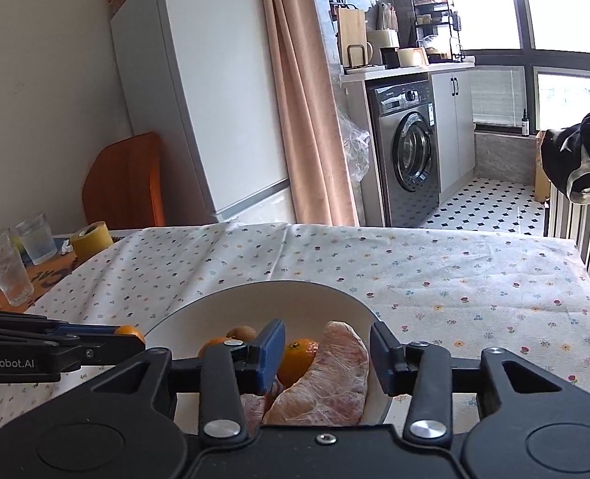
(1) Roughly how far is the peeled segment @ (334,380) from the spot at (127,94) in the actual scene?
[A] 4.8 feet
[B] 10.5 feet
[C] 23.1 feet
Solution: [A]
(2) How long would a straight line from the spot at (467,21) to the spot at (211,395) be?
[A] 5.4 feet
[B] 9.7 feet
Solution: [B]
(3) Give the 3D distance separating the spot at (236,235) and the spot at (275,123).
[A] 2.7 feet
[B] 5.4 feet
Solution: [A]
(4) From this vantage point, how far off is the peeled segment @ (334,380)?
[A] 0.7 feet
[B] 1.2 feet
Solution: [A]
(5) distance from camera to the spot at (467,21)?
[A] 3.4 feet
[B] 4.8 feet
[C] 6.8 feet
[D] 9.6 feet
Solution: [C]
